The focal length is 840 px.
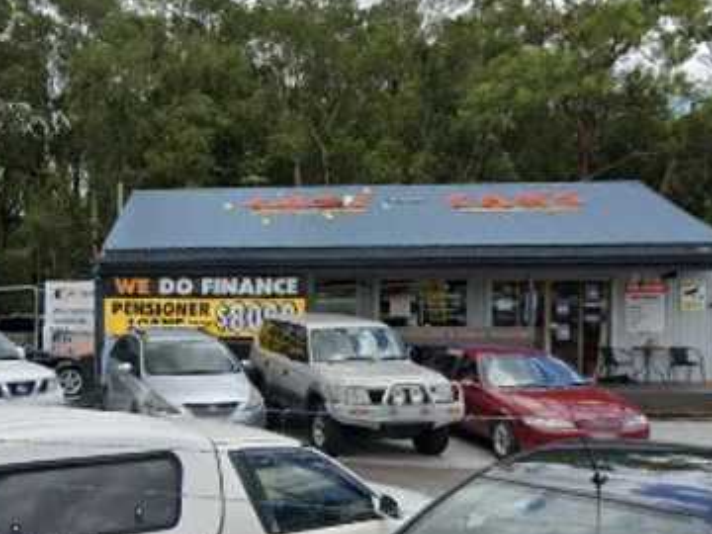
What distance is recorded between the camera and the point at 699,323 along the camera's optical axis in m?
21.1

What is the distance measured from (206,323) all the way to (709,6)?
81.1 feet

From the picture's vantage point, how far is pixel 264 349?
14035mm

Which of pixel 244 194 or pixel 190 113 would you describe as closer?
pixel 244 194

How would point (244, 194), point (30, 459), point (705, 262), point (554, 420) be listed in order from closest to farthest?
point (30, 459)
point (554, 420)
point (705, 262)
point (244, 194)

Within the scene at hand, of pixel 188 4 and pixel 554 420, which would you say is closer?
pixel 554 420

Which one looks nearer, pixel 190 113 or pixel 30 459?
pixel 30 459

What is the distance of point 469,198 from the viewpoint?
23487 mm

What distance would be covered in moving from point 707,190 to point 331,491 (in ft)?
130

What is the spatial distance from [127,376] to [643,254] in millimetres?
12866

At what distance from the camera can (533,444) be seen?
11242 mm

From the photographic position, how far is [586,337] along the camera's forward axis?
21.3 meters

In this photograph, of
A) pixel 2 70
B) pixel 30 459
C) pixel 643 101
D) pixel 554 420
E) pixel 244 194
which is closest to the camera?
pixel 30 459

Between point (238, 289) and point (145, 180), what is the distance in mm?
20991

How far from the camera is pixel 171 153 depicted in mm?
37177

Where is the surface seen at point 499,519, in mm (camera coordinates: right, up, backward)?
(542, -1006, -3489)

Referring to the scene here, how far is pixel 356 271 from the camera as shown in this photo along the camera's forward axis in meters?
19.7

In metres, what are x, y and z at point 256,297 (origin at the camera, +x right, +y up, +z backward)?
(-2.27, -0.68, -18.63)

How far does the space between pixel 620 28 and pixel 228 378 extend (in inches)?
1010

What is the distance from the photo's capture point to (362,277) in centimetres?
2032

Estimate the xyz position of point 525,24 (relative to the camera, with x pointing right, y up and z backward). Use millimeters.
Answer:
(6204, 9403, -35490)

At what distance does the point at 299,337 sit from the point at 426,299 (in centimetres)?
890

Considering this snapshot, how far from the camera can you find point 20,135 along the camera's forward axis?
44.0 m
